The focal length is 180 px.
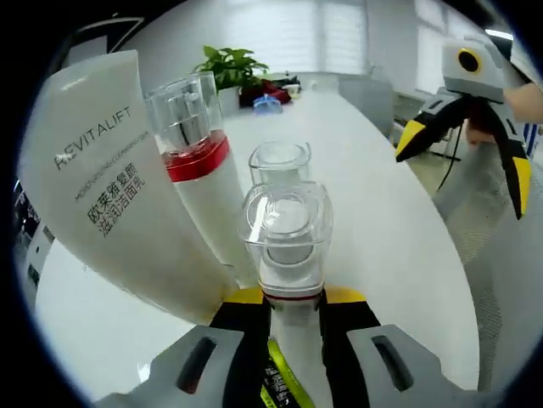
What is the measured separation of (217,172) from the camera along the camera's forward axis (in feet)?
0.27

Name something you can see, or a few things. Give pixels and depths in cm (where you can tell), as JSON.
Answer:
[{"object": "red band", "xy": [193, 153]}, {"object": "clear cap", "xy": [285, 242]}, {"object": "white REVITALIFT tube", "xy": [97, 195]}, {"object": "potted plant", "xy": [231, 64], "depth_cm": 58.0}]

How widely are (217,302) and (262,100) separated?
0.68m

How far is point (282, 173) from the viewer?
78 mm

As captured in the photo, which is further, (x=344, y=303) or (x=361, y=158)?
(x=361, y=158)

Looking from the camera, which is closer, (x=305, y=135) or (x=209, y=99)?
(x=209, y=99)

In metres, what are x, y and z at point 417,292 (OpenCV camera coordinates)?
(0.129, 0.083, 0.131)

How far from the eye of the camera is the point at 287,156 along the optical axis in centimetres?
8.1

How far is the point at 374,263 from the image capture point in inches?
6.42

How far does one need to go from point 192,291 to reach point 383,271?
167 millimetres

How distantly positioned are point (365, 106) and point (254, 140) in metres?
1.17

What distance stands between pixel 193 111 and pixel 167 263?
0.227ft

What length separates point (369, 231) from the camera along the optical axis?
194 millimetres

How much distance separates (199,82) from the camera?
63 mm

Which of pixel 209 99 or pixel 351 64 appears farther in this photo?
pixel 351 64

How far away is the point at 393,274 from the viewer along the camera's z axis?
15.1 cm

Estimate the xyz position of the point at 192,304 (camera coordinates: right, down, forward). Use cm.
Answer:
(-4.5, 4.4, 6.6)

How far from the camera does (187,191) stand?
76 mm
